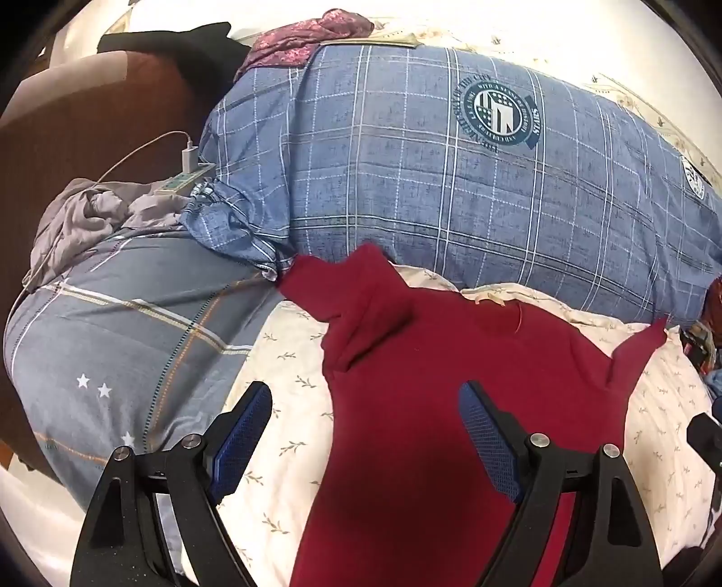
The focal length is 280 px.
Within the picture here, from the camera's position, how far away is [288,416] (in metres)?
0.26

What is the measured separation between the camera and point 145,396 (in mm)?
222

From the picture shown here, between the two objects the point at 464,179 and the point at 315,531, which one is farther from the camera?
the point at 464,179

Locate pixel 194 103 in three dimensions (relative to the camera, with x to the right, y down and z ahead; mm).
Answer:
(-360, -433, 388)

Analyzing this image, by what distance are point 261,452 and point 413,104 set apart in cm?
51.1

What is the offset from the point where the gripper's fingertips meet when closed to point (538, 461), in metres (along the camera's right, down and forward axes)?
(0.050, 0.009, -0.071)

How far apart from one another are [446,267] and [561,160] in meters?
0.29

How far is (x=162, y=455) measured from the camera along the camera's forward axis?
0.199ft

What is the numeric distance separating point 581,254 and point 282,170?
1.727 ft

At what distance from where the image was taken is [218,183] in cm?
41.4

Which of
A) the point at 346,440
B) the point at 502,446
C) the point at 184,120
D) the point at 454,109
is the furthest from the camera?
the point at 184,120

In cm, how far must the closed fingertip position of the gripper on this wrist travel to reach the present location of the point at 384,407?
13.5

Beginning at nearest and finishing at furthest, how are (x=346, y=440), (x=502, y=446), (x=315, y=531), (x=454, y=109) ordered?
(x=502, y=446), (x=315, y=531), (x=346, y=440), (x=454, y=109)

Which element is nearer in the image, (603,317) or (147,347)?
(147,347)

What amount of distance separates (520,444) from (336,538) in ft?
0.56

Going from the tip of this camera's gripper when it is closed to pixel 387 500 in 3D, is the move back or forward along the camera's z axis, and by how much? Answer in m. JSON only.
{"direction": "forward", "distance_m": 0.050}

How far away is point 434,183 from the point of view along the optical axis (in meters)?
0.39

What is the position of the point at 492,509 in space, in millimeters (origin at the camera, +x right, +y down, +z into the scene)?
(104, 164, 165)

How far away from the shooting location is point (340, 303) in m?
0.36

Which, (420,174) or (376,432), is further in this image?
(420,174)

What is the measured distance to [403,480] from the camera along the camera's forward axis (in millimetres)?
194

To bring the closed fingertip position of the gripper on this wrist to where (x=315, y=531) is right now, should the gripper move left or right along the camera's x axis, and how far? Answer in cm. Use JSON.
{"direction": "left", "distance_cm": 3.7}

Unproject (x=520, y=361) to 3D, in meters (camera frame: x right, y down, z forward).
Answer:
(0.191, 0.065, 0.297)

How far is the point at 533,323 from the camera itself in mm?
358

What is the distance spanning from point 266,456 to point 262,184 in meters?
0.42

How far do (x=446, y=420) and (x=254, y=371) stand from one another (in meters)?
0.22

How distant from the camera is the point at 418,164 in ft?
1.27
